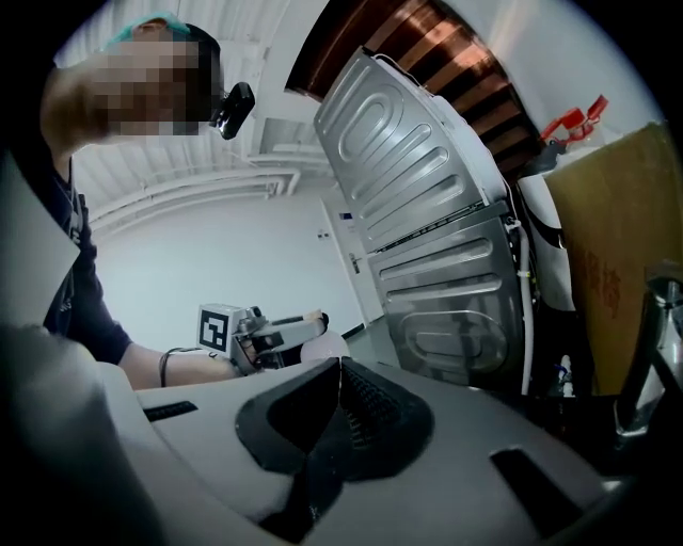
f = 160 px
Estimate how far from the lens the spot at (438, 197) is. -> 381 millimeters
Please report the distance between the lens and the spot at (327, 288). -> 2108 millimeters
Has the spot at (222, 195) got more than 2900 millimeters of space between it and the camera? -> no
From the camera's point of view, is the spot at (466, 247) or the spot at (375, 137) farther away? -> the spot at (375, 137)
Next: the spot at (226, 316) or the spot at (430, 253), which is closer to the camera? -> the spot at (226, 316)
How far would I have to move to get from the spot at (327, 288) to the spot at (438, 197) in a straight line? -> 1830 millimeters
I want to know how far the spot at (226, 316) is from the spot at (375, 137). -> 665 millimeters
